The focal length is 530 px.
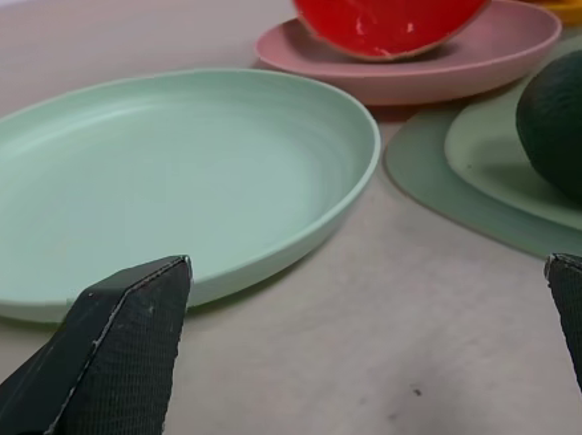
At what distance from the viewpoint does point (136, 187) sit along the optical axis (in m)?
0.241

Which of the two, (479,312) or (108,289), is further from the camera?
(479,312)

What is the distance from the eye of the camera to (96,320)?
0.072 metres

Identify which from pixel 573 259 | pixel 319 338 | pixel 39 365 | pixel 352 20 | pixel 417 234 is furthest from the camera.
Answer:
pixel 352 20

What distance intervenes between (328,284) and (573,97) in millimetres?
107

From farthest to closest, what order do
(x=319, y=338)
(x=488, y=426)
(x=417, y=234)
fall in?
(x=417, y=234) > (x=319, y=338) > (x=488, y=426)

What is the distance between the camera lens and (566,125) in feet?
0.575

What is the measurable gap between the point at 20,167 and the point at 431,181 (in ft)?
0.631

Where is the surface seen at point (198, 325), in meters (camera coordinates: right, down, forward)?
(-0.029, 0.035, 0.169)

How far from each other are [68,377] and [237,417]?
0.084 m

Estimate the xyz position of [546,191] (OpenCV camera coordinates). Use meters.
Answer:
(0.102, -0.010, 0.202)

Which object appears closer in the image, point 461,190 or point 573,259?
point 573,259

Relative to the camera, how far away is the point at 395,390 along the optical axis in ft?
0.460

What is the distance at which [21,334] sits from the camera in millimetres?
172

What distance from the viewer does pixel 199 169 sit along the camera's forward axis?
249 millimetres

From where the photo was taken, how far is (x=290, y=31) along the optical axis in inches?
14.90

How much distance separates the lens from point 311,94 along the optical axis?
0.266m

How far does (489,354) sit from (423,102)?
6.43 inches

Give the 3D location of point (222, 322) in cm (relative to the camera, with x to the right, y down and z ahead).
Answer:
(-2.2, 3.4, 16.8)

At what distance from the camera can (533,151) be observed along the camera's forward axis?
0.187 metres

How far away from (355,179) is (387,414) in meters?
0.102

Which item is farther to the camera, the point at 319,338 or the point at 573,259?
the point at 319,338

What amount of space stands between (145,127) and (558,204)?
0.681 feet
